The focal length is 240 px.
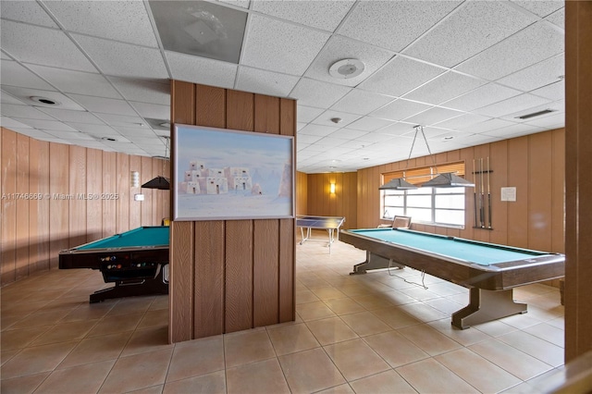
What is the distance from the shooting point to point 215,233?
8.07 feet

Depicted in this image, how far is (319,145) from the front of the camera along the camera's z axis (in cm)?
514

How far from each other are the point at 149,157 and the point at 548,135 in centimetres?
823

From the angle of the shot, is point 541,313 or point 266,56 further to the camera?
point 541,313

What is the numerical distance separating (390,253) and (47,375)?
3652mm

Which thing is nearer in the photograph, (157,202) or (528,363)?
(528,363)

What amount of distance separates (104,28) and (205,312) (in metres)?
2.47

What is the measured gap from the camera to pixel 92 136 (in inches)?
170

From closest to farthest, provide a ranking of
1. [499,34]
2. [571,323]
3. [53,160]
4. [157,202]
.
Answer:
[571,323], [499,34], [53,160], [157,202]

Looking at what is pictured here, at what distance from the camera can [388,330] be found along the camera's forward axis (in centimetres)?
256

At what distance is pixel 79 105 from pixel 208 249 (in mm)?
2473

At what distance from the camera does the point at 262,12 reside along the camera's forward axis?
153 centimetres

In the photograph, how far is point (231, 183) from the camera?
2494 millimetres

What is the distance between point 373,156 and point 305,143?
2.21 metres

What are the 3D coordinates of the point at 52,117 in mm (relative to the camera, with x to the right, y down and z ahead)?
(-3410, -1106, 3371)

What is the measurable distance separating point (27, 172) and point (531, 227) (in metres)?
8.71

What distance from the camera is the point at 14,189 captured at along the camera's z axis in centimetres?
397

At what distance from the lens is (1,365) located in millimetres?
2000

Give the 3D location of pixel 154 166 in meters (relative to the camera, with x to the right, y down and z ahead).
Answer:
(-3.74, -0.80, 6.38)

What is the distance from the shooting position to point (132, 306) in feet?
10.2

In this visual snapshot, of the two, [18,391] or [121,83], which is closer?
[18,391]

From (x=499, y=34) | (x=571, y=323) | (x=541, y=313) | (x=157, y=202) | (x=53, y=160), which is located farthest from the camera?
(x=157, y=202)

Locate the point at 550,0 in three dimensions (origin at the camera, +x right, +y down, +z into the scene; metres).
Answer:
(1.49, -1.15, 1.41)
